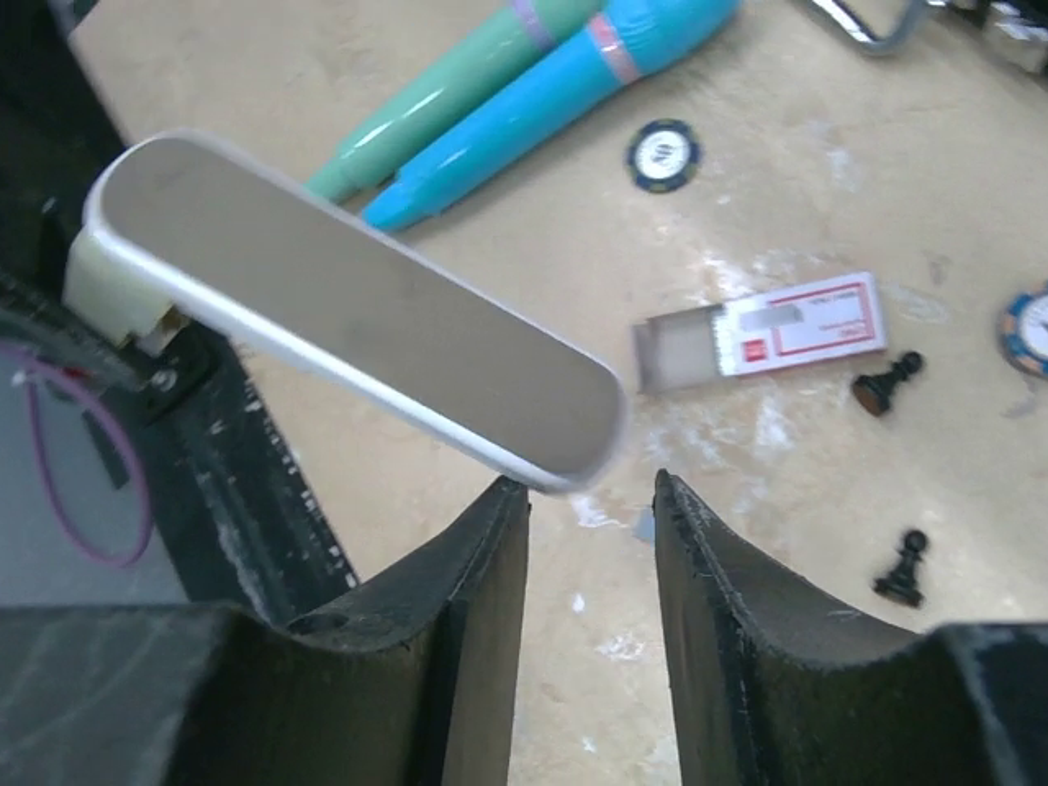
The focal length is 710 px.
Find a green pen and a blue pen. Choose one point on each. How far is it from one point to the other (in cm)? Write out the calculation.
Green pen: at (428, 97), depth ≈ 39.1 cm
Blue pen: at (601, 66), depth ≈ 35.7 cm
Gap in the image plane ≈ 9.6 cm
Depth gap = 39.1 − 35.7 = 3.4 cm
Distance = √(gap in the image plane² + depth gap²) = √(9.6² + 3.4²) = 10.2 cm
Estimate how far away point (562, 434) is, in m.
0.141
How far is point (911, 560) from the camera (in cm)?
30.8
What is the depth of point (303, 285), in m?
0.130
